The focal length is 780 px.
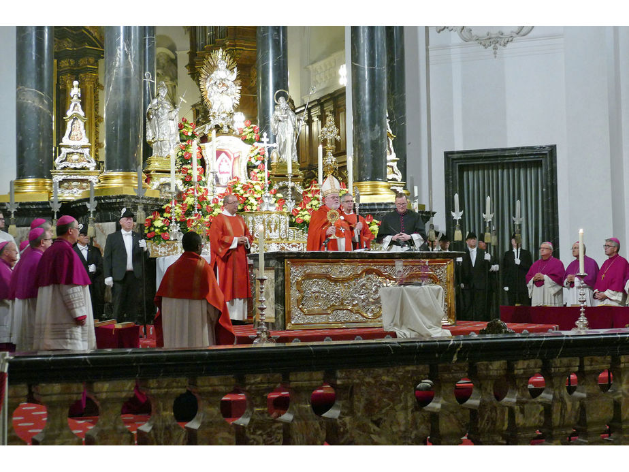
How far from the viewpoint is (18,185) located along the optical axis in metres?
12.3

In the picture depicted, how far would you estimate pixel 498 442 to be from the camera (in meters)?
3.73

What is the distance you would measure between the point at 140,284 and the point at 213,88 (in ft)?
18.0

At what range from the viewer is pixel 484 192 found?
1580 centimetres

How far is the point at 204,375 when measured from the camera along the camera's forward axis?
330cm

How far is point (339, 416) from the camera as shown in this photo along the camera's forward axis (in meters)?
3.48

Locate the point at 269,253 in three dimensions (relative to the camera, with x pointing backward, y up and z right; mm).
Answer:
(-8523, -186, -489)

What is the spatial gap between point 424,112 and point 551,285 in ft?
17.2

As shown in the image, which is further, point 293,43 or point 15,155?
point 293,43

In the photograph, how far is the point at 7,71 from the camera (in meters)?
13.5

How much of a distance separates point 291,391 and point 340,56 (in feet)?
52.1

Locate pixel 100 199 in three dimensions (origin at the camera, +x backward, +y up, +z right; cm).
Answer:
(-1162, 55, -320)

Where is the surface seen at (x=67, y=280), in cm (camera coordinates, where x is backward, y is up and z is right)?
(-586, -34, -186)

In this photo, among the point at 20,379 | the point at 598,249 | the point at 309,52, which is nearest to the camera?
the point at 20,379

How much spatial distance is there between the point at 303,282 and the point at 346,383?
500 cm

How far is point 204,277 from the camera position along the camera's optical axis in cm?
610

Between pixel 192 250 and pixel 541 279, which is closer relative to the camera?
pixel 192 250

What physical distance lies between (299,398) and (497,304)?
11.7 metres

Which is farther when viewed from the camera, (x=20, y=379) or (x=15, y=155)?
(x=15, y=155)

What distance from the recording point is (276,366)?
11.2ft

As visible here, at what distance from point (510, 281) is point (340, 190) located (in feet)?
17.2

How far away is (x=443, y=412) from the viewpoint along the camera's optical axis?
365 centimetres

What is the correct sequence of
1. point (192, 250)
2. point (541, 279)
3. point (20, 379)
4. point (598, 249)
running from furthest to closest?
1. point (598, 249)
2. point (541, 279)
3. point (192, 250)
4. point (20, 379)
